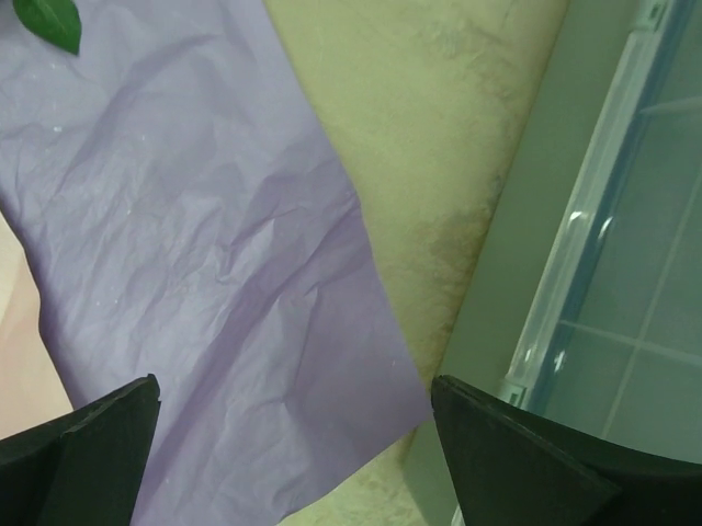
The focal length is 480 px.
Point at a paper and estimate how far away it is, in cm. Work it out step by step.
Pixel: (147, 147)
Endpoints: (43, 309), (338, 160)
Size in the image = √((338 - 43)² + (309 - 160)²) = 330 px
Real size ≈ 20.7 cm
Distance = focal length · real size / size in the image = 480 · 20.7 / 330 = 30.1 cm
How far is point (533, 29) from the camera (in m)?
0.34
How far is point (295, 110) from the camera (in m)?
0.31
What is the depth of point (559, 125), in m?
0.28
